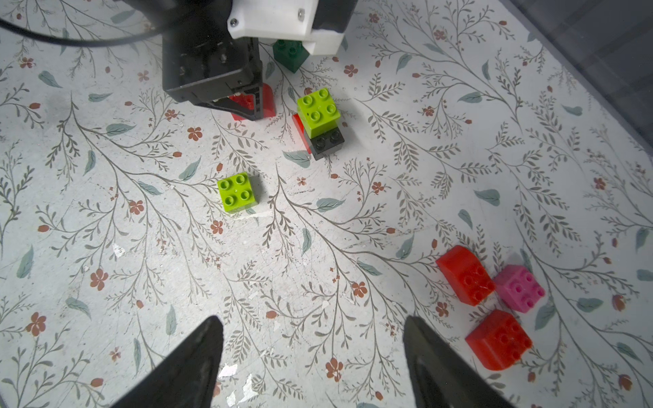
depth reading for the floral mat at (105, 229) (centimeters) ... 24
width of the loose lime brick (centimeters) ... 3
the loose lime brick depth (from camera) (centimeters) ... 23
